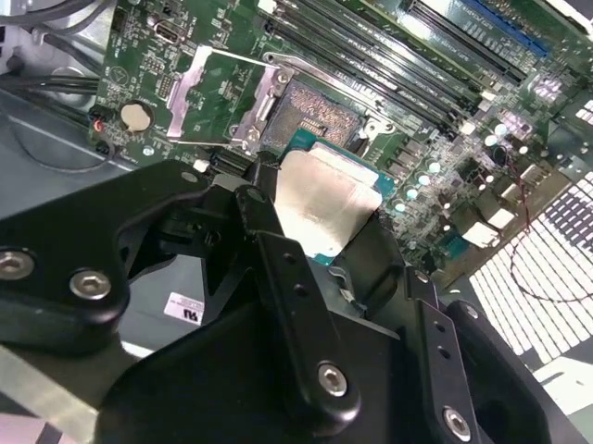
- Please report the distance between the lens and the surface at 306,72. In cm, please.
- 23.8 centimeters
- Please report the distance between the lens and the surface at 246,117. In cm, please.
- 25.5 centimeters
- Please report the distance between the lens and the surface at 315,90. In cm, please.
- 24.3 centimeters
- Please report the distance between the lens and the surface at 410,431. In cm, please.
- 6.8 centimeters
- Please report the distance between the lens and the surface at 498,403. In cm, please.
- 9.0 centimeters
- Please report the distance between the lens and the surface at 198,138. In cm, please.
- 27.0 centimeters
